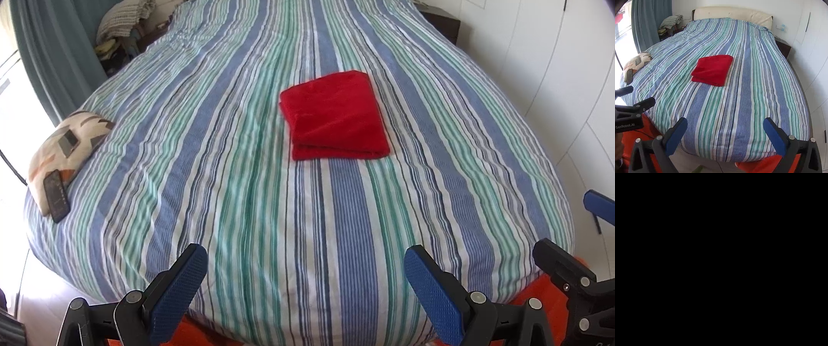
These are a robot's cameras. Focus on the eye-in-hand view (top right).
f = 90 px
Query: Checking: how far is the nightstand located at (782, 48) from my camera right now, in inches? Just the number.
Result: 52.0
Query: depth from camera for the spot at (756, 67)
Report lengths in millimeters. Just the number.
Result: 562
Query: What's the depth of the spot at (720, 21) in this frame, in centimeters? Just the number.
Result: 135.0
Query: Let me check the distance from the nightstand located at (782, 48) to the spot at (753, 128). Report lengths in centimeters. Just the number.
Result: 172.3
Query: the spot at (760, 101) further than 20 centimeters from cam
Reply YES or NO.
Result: YES
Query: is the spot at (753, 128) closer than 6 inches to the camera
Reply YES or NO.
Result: NO
